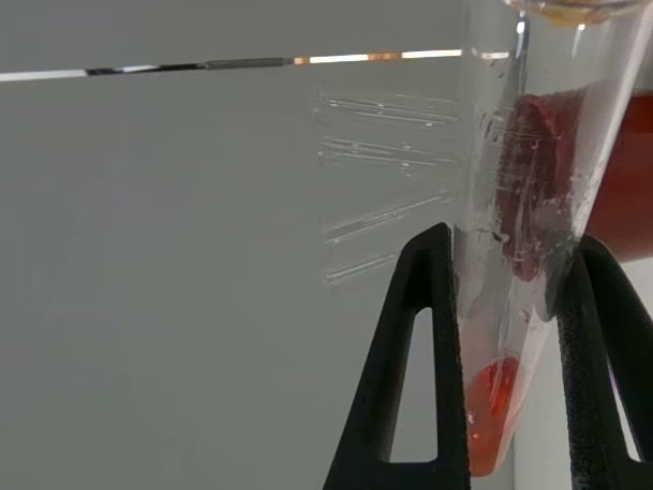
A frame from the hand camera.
Input: Depth to the surface at (17, 328), please. In cm, please.
Output: 43.7
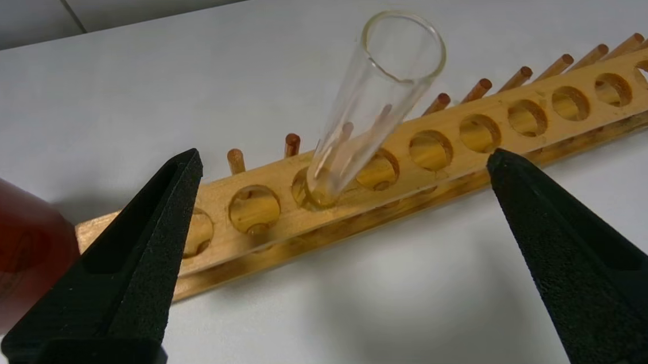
Input: Depth to the surface at (363, 250), please. In cm, please.
Output: 24.8
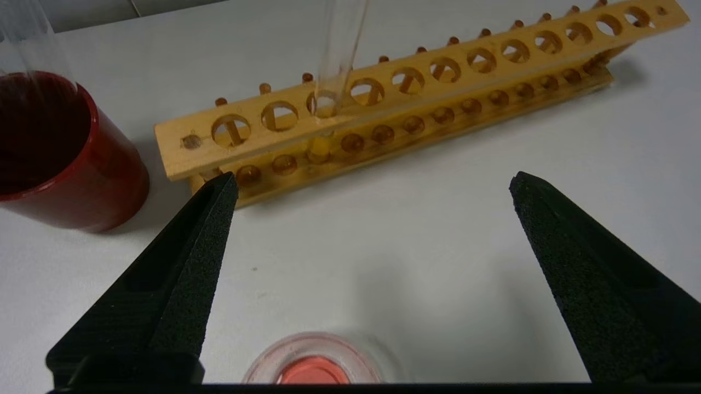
Input: Depth to the surface at (318, 325), please. In cm, please.
Output: 25.6
